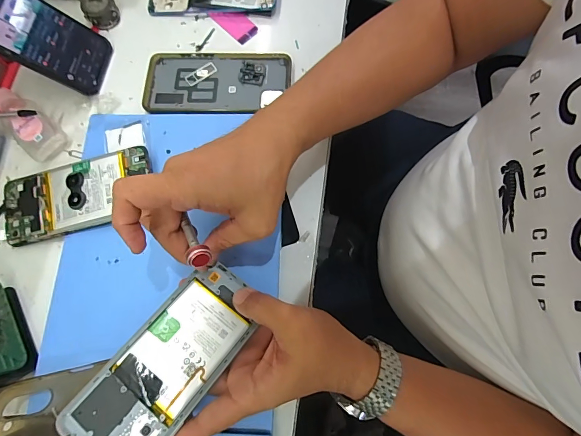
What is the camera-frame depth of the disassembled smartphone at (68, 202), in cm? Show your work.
Edge pixels: (3, 212), (151, 171)
Physical size parallel to the image plane: about 15.7 cm
Size in the image = sqrt((151 - 3)^2 + (212 - 171)^2) = 154 px
Focal length: about 350 px
Distance from the camera = focal length * physical size / size in the image = 350 * 15.7 / 154 = 35.7 cm
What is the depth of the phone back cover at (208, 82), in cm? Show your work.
Edge pixels: (144, 83), (291, 82)
Physical size parallel to the image plane: about 17.0 cm
Size in the image = sqrt((291 - 144)^2 + (83 - 82)^2) = 147 px
Distance from the camera = focal length * physical size / size in the image = 350 * 17.0 / 147 = 40.5 cm
